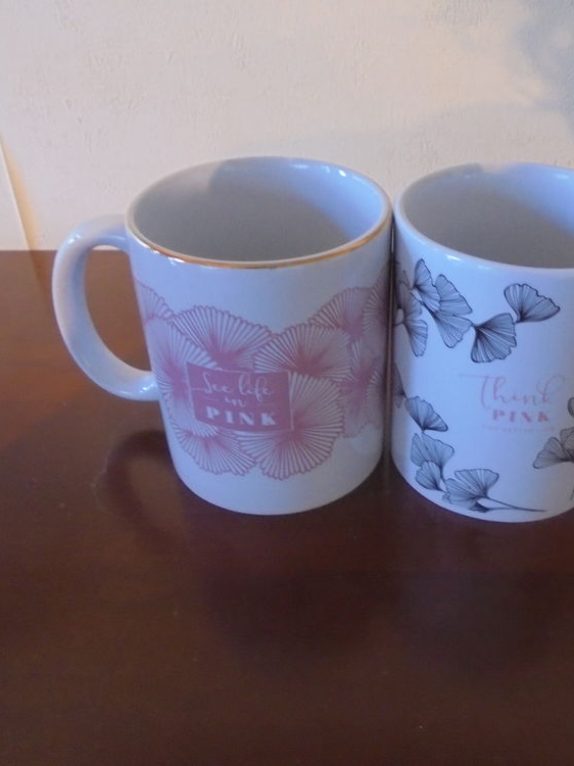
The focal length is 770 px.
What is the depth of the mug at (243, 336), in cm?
26.7
